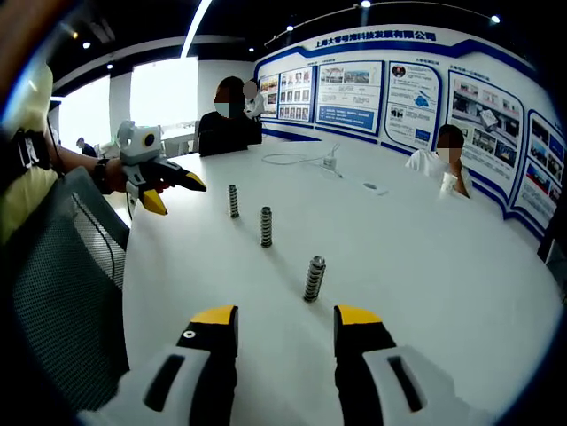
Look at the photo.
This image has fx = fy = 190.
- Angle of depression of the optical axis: 30 deg
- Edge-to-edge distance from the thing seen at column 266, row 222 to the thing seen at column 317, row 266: 91 mm
